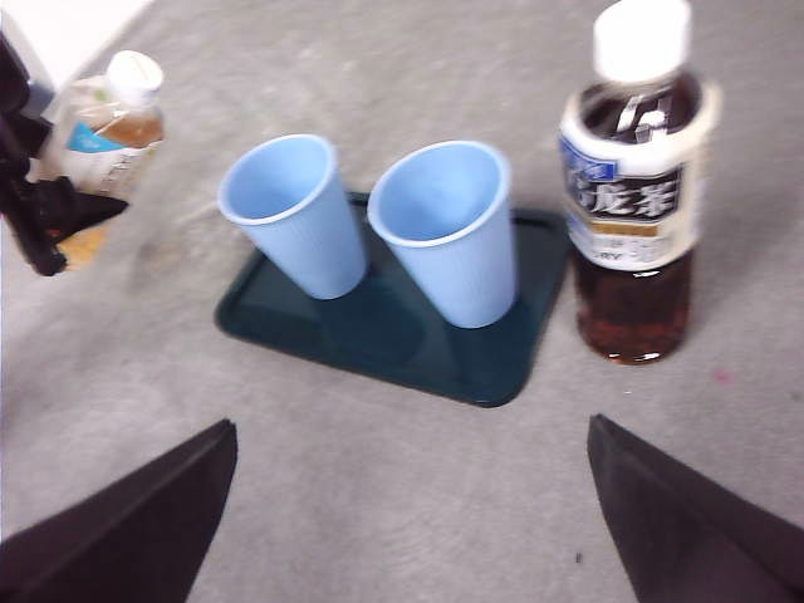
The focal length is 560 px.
> Homework: given the wrist camera view, must the robot's hand move up or down to point directly at the bottle at (106, 126)?
Up.
> Distance from the jaw tips to the tray at (390, 333) along the approach axis? Roughly is fine.
27cm.
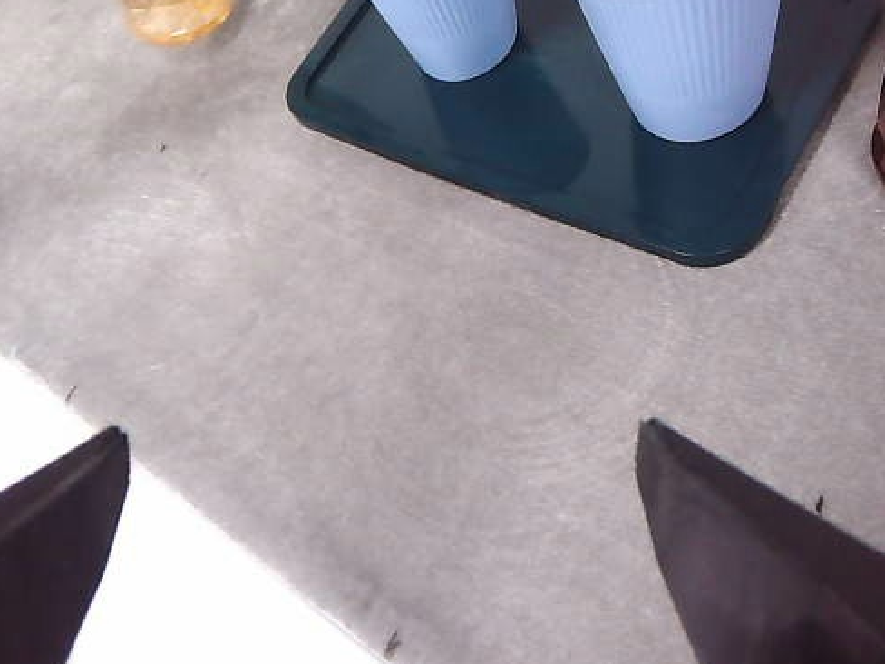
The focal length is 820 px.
> Distance from the jaw tips to the tray at (515, 129) along the approach axis? Roughly is fine.
29cm.
